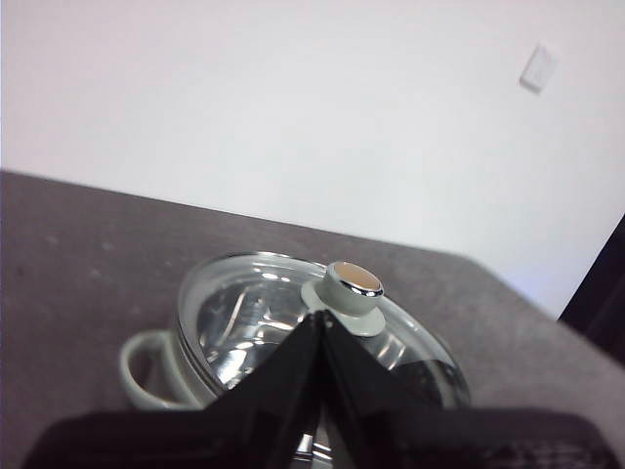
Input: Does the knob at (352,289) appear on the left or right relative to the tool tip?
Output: I'd say right.
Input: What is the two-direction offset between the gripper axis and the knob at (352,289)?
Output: You'd move 0.023 m right and 0.076 m down.
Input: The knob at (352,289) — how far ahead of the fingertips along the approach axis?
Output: It's 0.169 m.
